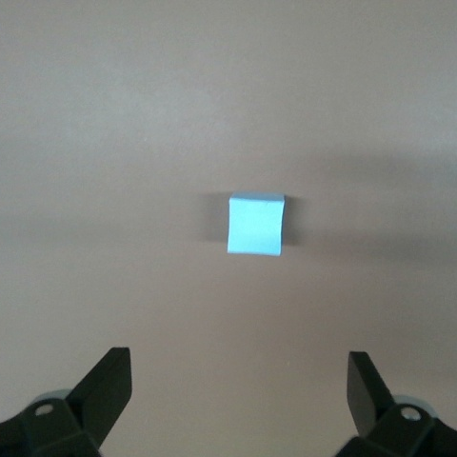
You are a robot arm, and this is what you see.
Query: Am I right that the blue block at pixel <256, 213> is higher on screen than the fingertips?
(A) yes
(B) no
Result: (A)
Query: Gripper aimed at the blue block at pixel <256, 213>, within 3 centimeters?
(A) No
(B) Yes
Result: (A)
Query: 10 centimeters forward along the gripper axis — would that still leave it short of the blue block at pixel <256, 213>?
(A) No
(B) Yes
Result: (B)
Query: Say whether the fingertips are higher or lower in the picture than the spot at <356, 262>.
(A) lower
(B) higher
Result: (A)
